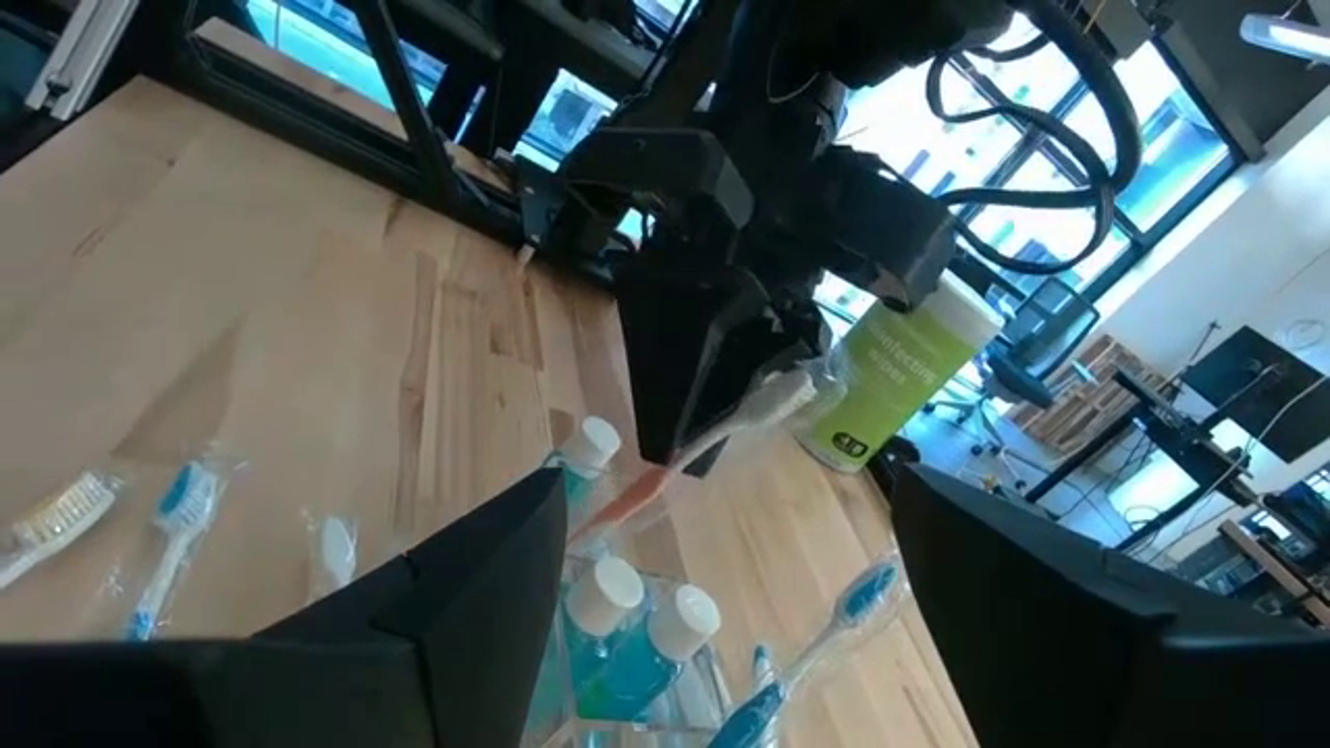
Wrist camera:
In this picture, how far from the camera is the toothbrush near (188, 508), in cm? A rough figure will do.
27
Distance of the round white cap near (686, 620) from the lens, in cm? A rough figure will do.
25
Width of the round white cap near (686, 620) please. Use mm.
28
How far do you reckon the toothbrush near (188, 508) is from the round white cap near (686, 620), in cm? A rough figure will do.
20
